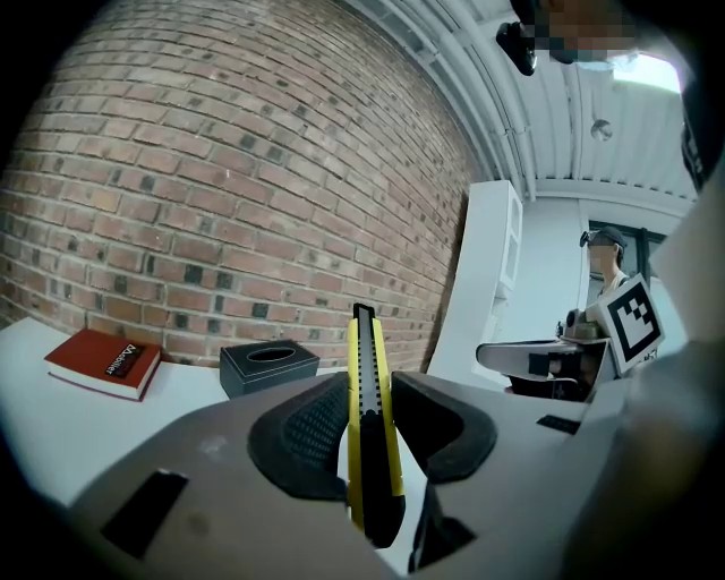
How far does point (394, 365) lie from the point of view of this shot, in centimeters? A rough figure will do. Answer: Its depth is about 83 centimeters.
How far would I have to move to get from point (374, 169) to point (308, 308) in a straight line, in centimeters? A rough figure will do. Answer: It's about 53 centimeters.
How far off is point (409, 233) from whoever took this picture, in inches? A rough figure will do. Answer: Close to 28 inches.
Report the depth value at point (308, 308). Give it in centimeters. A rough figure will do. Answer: It's roughly 49 centimeters from the lens.
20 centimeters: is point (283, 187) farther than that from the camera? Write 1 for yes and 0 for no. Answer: 1
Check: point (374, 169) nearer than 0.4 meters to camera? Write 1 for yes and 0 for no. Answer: 0
